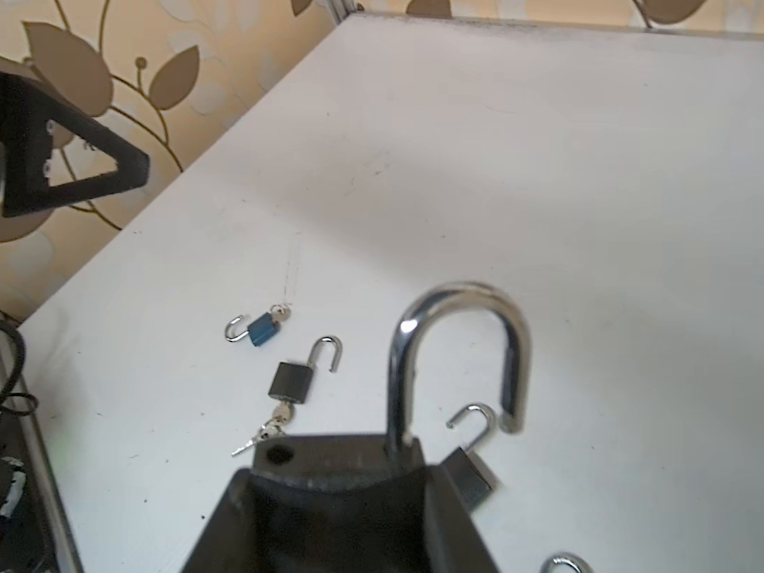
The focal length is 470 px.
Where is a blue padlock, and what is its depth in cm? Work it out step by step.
Position in the image: (265, 325)
Opposite edges: (225, 337), (284, 320)
Apparent span = sqrt((284 - 225)^2 + (337 - 320)^2) = 61 px
Actual span ≈ 6.4 cm
Distance from the camera = focal length * actual span / apparent span = 470 * 6.4 / 61 = 49.3 cm
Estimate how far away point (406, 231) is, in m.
0.468
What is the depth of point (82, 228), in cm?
72.4
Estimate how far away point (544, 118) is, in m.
0.490
